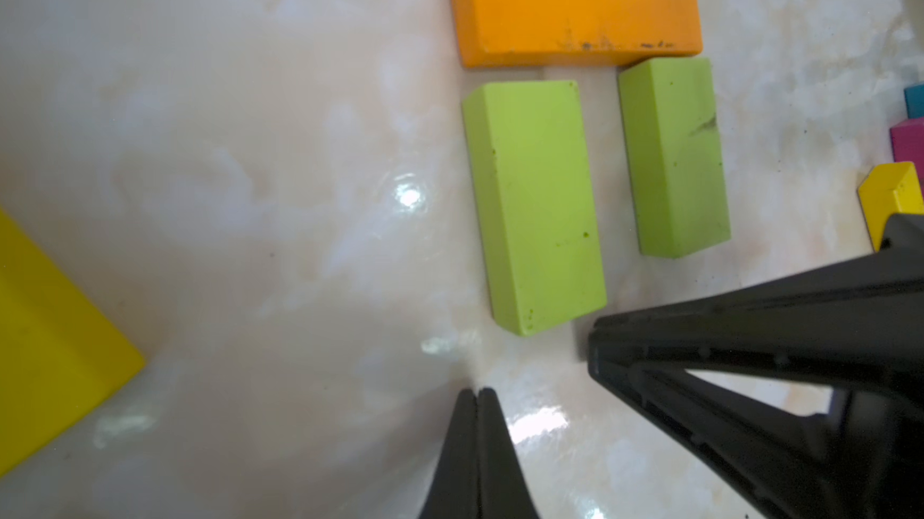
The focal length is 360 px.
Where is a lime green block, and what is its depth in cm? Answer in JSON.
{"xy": [524, 117], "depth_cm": 9.1}
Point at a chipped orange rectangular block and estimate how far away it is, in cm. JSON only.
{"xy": [549, 2], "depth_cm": 9.6}
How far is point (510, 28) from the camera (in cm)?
9.0
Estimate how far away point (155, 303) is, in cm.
7.1
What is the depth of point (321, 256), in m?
0.084
